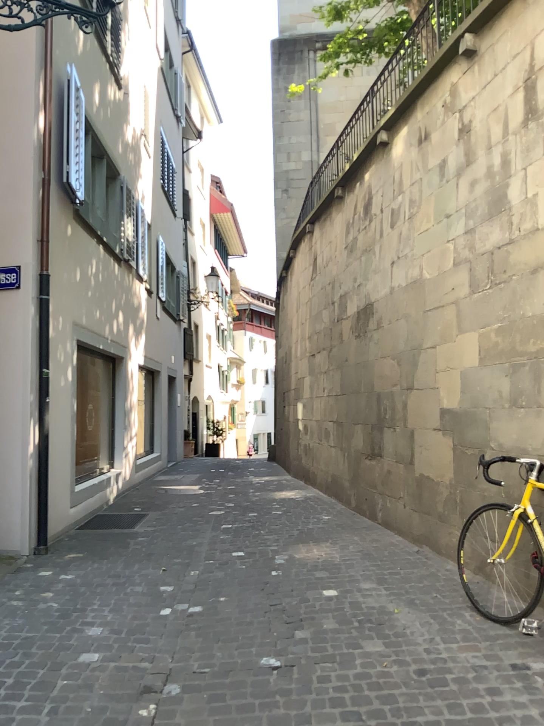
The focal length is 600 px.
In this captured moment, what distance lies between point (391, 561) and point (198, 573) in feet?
4.88

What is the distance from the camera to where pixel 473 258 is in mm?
4496

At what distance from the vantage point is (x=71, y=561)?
16.0 ft

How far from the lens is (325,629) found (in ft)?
11.3

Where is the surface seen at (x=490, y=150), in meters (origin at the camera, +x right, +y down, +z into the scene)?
(1.57, -1.52, 4.36)

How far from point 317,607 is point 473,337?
2.18m

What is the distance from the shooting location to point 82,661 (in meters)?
3.12

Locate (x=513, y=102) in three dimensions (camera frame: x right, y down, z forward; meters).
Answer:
(1.61, -1.74, 4.06)

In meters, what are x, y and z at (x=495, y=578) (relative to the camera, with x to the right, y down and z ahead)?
(1.37, 1.34, 3.72)

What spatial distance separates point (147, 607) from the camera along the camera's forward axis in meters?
3.88

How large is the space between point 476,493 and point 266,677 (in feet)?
7.10

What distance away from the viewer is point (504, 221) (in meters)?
4.10

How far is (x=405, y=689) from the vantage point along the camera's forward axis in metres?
2.73

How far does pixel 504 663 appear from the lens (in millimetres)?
2932

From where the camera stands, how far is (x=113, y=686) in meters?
2.86
